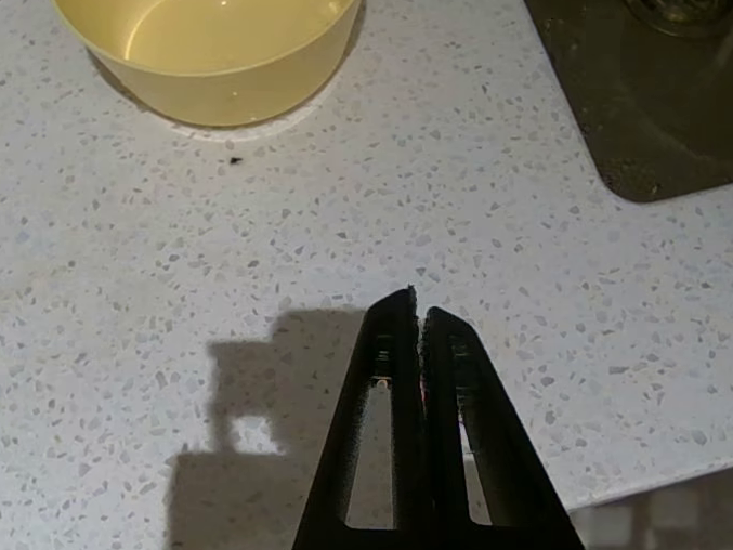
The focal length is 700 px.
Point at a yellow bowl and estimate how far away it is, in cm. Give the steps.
Position in the image: (216, 27)
Opposite edges: (81, 38), (348, 38)
Span in the image = 348 - 81 = 267 px
Real span ≈ 10.2 cm
Depth = focal length · real span / span in the image = 700 · 10.2 / 267 = 26.7 cm
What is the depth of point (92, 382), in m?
0.25
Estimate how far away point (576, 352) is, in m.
0.25
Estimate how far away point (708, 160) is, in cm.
26.9
